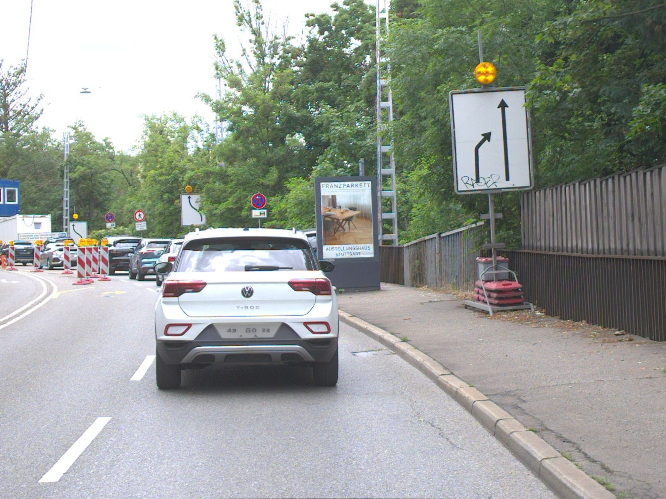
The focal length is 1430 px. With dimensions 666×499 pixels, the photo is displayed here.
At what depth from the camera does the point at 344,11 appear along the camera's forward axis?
66029 millimetres

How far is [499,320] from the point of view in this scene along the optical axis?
20.9 metres

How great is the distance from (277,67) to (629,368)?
51688mm

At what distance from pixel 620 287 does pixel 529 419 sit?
300 inches

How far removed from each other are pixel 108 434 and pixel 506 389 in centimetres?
357

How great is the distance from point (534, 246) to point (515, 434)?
13.2 meters

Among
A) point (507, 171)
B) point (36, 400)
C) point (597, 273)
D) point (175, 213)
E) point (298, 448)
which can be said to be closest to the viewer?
point (298, 448)

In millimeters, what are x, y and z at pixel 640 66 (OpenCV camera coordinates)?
(5035, -2977, 23336)

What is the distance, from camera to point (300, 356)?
12.8 meters

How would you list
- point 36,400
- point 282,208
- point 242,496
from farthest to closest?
point 282,208 → point 36,400 → point 242,496

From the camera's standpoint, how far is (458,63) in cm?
2327

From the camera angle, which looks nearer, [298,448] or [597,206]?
[298,448]

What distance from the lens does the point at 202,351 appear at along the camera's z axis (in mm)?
12769

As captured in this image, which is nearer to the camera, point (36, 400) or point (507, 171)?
point (36, 400)

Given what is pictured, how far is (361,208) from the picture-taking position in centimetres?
3213

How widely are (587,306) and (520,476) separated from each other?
35.8 ft

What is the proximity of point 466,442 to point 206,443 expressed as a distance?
1878mm

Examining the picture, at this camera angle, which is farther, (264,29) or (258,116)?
(264,29)

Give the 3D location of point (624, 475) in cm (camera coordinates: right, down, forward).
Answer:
(163, 126, 798)

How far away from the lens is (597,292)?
62.4 ft

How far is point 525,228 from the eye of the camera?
25.9 metres

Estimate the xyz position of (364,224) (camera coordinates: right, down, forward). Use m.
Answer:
(0.71, -0.55, 32.12)

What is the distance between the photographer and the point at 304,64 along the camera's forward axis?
7038 cm
